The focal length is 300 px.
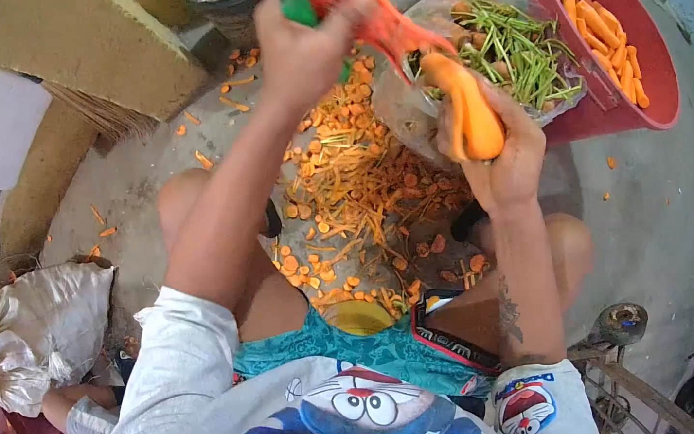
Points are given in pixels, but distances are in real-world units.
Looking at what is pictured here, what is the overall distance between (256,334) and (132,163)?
0.858 meters

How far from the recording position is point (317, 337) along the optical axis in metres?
0.434

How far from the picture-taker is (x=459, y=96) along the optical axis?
20.8 centimetres

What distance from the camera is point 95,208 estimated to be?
860mm

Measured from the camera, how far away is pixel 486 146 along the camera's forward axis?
21.5cm

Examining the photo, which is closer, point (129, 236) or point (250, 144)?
point (250, 144)

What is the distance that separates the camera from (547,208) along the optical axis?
2.655 feet

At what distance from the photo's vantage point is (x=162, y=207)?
0.998 feet

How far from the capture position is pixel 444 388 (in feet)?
1.228

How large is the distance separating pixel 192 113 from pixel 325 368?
85.6 cm

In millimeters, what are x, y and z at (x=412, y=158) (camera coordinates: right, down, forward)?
(185, -167, 828)

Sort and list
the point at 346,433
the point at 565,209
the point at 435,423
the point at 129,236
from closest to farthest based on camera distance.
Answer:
the point at 346,433 < the point at 435,423 < the point at 565,209 < the point at 129,236

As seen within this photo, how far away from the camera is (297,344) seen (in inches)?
15.88

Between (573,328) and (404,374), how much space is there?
96.2 centimetres

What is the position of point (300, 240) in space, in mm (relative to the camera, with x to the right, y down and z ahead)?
(-133, 67, 852)

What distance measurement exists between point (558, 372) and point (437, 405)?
151mm

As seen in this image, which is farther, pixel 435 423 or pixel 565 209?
pixel 565 209

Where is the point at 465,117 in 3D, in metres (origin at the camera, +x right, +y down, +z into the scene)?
(0.093, -0.080, 0.214)

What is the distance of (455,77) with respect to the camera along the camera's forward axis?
0.210 meters

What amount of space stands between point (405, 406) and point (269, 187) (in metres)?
0.245

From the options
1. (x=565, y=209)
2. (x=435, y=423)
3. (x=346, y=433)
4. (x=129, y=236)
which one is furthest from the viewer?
(x=129, y=236)

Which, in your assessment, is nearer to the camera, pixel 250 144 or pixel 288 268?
pixel 250 144

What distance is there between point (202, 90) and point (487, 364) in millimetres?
1025
